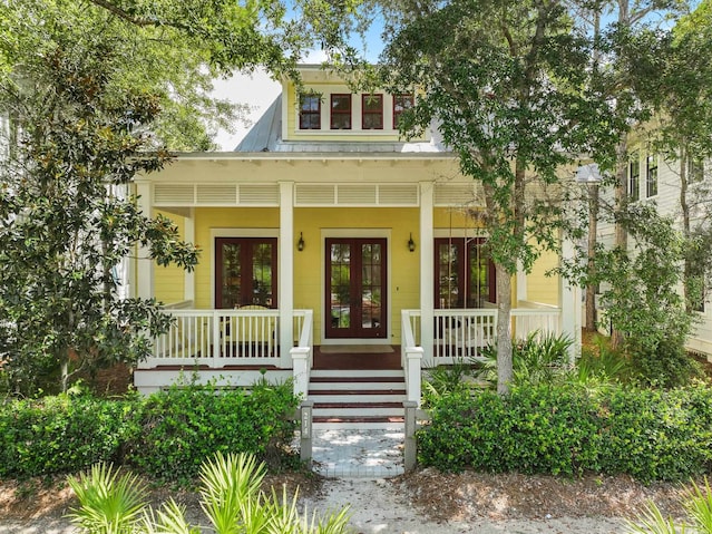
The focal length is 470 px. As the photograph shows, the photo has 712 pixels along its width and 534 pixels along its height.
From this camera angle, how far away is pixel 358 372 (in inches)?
323

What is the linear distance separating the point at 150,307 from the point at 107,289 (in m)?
0.60

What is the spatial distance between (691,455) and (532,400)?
5.63ft

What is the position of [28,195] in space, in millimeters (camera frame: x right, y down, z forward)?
(-4045, -880, 5755)

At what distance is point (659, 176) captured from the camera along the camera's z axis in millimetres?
12967

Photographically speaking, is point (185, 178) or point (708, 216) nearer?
point (185, 178)

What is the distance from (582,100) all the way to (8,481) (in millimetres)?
7626

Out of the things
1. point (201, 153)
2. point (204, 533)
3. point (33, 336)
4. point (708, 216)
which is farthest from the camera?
point (708, 216)

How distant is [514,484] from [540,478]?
316 millimetres

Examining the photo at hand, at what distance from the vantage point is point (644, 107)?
5828mm

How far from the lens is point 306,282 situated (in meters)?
10.9

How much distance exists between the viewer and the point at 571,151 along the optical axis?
5817mm

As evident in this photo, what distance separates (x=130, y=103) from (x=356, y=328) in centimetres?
658

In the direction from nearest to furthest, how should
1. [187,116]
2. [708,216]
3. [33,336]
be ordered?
[33,336], [708,216], [187,116]

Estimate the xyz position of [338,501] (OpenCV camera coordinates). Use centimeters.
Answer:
(-19, 249, 496)

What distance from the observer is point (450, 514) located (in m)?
4.58

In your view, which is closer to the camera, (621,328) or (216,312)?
(621,328)

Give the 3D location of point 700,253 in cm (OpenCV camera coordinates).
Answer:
(665, -26, 899)

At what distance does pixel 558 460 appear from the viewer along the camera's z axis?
194 inches

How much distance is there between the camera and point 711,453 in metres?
4.97

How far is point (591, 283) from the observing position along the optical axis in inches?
243

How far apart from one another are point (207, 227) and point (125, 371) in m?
3.57

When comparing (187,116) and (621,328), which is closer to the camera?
(621,328)
